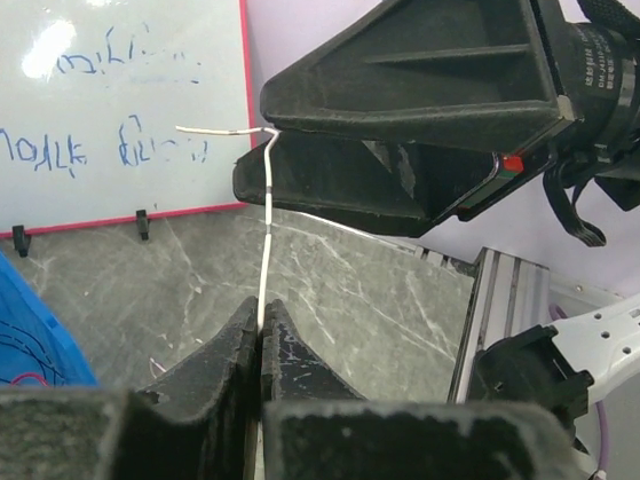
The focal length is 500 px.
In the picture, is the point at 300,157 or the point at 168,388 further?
the point at 300,157

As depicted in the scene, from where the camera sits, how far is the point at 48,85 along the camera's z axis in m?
0.570

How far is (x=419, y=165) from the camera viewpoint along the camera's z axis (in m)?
0.201

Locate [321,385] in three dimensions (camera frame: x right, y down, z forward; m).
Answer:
(0.000, 0.024, 0.082)

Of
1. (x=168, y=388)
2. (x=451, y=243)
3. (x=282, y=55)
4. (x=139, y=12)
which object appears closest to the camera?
(x=168, y=388)

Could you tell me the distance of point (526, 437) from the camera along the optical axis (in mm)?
34

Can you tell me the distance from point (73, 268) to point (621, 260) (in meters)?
0.711

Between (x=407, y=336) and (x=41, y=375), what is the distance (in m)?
0.410

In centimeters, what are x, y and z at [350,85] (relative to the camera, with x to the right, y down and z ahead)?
(0.8, -4.4, 14.3)

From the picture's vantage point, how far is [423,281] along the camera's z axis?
67.5 centimetres

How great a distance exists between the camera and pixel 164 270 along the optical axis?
620mm

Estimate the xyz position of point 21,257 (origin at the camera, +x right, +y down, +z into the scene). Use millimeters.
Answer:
(-379, 22, 598)

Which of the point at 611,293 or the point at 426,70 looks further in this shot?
the point at 611,293

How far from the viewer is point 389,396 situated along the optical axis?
54.0 centimetres

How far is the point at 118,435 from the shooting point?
0.107 feet

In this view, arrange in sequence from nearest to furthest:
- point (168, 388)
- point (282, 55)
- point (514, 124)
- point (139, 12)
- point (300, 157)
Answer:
point (168, 388), point (514, 124), point (300, 157), point (139, 12), point (282, 55)

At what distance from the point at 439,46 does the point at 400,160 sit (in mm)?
49

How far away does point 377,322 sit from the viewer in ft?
2.005

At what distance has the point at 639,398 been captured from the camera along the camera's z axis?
0.585m

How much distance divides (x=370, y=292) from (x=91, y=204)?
0.380m

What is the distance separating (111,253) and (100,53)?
24.7cm

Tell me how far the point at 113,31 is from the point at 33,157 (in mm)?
182

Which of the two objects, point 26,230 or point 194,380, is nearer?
point 194,380
